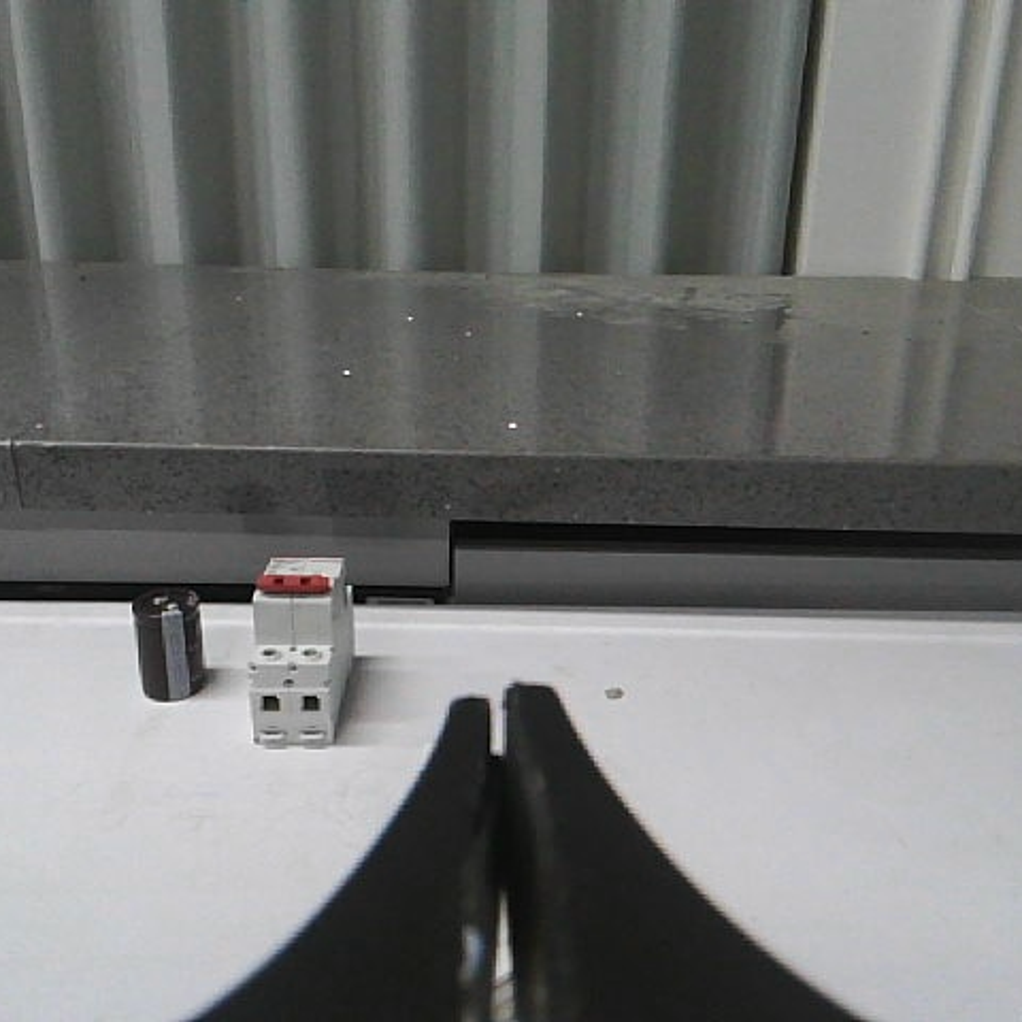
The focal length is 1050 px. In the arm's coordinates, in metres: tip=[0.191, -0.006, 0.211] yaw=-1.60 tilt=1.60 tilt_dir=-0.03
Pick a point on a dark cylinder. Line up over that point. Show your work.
Dark cylinder: at (165, 612)
Where the gripper would land: below the image
Offset right in the image ≈ -0.159 m
Offset up in the image ≈ 0.331 m
Image right, in the arm's axes = (cos(yaw), sin(yaw)) = (cos(-1.60), sin(-1.60)) = (-0.029, -1.000)
Image up, in the arm's axes = (-sin(yaw), cos(yaw)) = (1.000, -0.029)
Move = offset right × image right + offset up × image up = -0.159 × (-0.029, -1.000) + 0.331 × (1.000, -0.029) = (0.336, 0.149) m
New position = tip + move = (0.191, -0.006) + (0.336, 0.149) = (0.527, 0.143) m
Distance to move = √(0.336² + 0.149²) = 0.368 m
Lined up already (within 0.02 m)? 0.368 ≥ 0.02, so no
